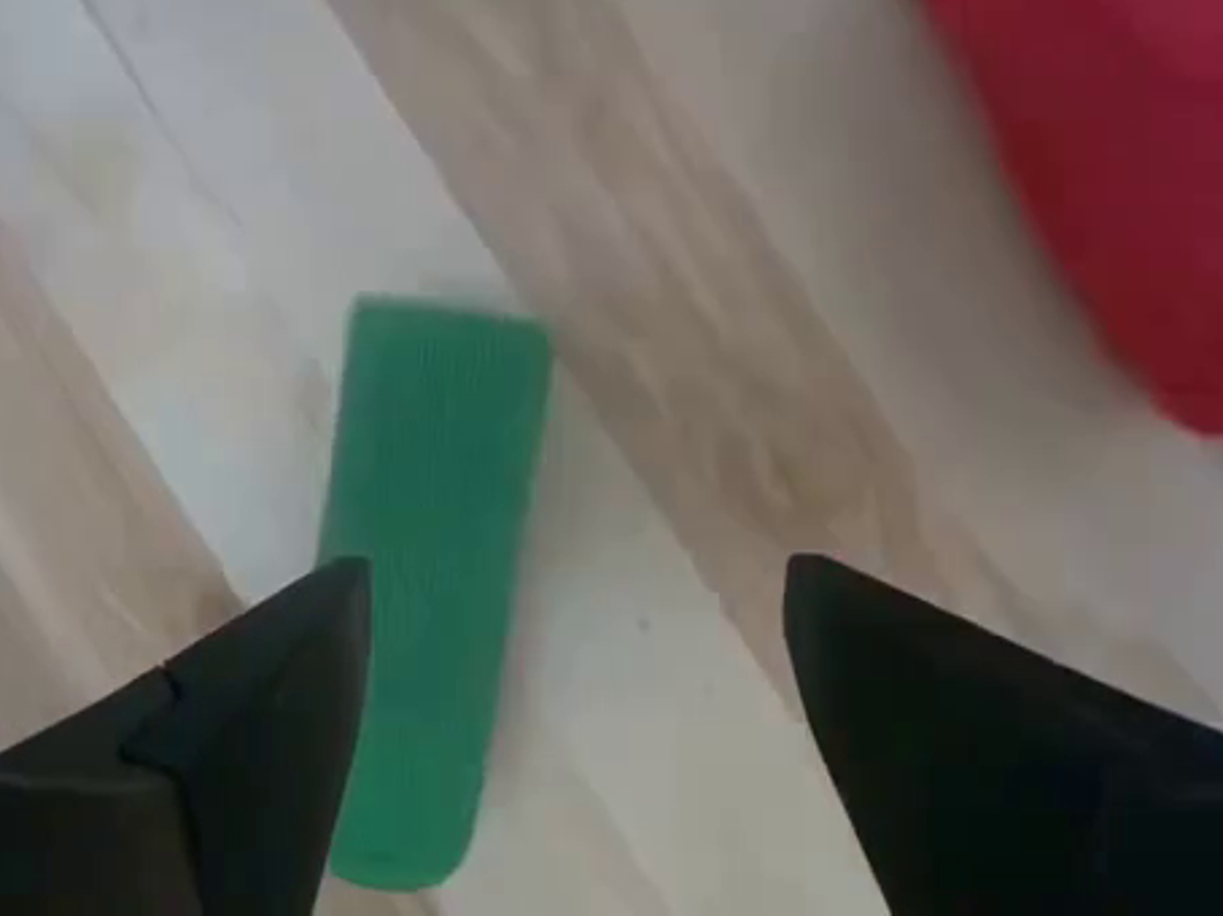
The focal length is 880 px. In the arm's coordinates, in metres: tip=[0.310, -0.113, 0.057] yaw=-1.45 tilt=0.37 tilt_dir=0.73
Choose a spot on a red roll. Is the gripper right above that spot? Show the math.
Red roll: pixel (1178, 136)
Where the gripper would land: (637, 518)
Gap right in the image ≈ 0.081 m
Gap up in the image ≈ 0.062 m
Image right, in the arm's axes = (cos(yaw), sin(yaw)) = (cos(-1.45), sin(-1.45)) = (0.121, -0.993)
Image up, in the arm's axes = (-sin(yaw), cos(yaw)) = (0.993, 0.121)
Move = gap right * image right + gap up * image up = 0.081 * (0.121, -0.993) + 0.062 * (0.993, 0.121) = (0.071, -0.073) m
Goal = tip + move = (0.310, -0.113) + (0.071, -0.073) = (0.381, -0.186) m
Length of the move = sqrt(0.071^2 + (-0.073)^2) = 0.102 m
Lined up (within 0.02 m)? 0.102 >= 0.02, so no
